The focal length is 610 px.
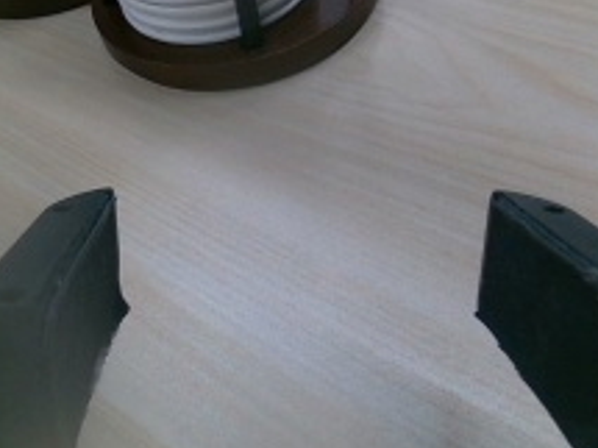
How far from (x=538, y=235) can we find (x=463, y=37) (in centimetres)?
12.8

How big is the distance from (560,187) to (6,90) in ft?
0.61

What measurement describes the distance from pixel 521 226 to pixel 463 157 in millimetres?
85

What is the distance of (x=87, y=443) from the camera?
13.9 cm

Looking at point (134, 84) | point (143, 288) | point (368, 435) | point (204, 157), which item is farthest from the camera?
point (134, 84)

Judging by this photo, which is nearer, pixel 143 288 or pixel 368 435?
pixel 368 435

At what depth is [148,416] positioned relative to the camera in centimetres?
14.1

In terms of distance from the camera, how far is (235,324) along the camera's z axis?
15.2 cm

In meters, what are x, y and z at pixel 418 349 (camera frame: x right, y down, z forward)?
(0.027, 0.029, 0.144)

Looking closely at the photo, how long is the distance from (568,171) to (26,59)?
19.0cm

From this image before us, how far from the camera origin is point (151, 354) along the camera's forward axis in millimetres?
149

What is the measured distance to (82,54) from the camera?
0.22 m

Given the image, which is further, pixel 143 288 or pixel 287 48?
pixel 287 48

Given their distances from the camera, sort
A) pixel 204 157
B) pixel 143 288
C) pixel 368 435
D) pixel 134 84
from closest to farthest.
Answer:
pixel 368 435 → pixel 143 288 → pixel 204 157 → pixel 134 84

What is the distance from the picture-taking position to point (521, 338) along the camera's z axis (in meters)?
0.09

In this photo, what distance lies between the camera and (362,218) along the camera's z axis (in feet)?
0.54

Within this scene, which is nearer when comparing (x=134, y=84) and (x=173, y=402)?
(x=173, y=402)

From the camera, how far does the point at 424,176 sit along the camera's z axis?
17.0 centimetres

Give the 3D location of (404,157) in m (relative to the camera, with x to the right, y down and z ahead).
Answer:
(0.030, -0.019, 0.175)

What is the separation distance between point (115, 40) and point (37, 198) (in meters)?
0.06

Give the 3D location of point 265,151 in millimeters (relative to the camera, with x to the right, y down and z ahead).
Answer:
(-10, -22, 181)

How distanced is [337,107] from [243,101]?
0.03 meters

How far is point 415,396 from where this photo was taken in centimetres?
13.8
